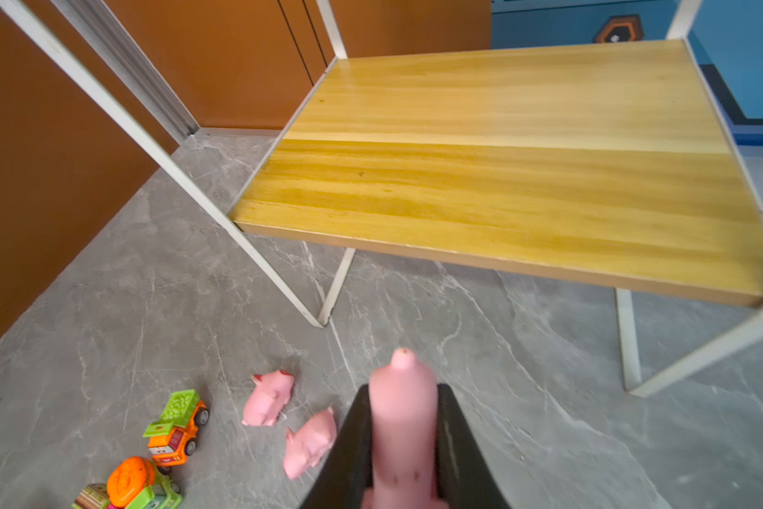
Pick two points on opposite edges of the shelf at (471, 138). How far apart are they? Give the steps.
Physical span ≈ 29.1 cm
Opposite edges: (298, 114), (746, 178)
Apparent span = √((746 - 298)² + (178 - 114)²) = 453 px
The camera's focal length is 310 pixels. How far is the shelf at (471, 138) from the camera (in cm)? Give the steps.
Distance from the camera = focal length · physical span / apparent span = 310 · 29.1 / 453 = 19.9 cm
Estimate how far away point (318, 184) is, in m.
0.212
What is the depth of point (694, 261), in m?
0.137
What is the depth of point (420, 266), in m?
0.350
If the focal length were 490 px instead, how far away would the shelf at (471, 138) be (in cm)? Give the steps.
Distance from the camera = focal length · physical span / apparent span = 490 · 29.1 / 453 = 31.5 cm
